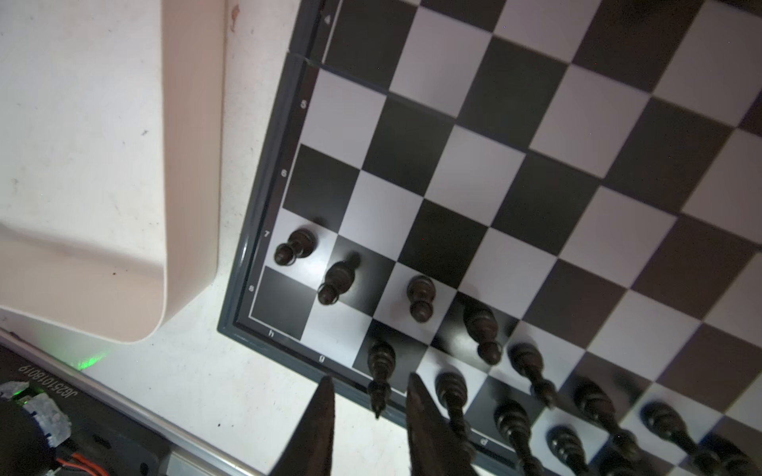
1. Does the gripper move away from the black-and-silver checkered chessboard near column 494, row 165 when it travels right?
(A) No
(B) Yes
(A) No
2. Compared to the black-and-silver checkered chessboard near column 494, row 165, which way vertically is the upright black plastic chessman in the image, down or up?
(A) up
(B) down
(B) down
